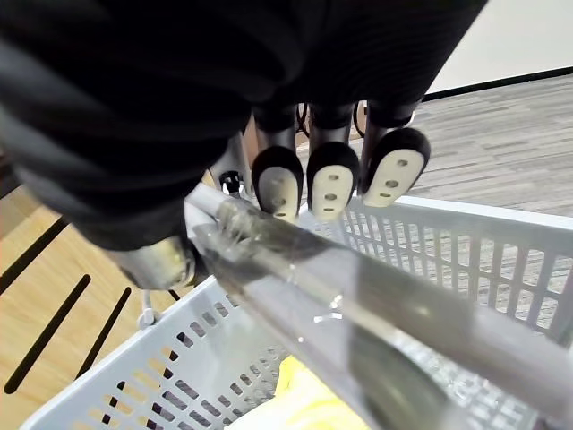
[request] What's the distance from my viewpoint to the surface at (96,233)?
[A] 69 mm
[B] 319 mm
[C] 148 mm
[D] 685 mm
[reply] [A] 69 mm
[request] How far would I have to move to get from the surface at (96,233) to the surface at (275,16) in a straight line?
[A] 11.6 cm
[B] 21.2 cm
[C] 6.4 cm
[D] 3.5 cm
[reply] [C] 6.4 cm
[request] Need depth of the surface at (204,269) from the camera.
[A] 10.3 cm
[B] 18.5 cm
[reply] [A] 10.3 cm
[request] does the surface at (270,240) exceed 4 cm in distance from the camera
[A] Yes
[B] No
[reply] [A] Yes
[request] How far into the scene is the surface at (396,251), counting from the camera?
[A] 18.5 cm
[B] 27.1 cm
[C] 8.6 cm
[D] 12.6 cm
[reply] [B] 27.1 cm
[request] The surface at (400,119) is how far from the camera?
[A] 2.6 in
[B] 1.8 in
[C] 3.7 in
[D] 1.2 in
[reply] [C] 3.7 in
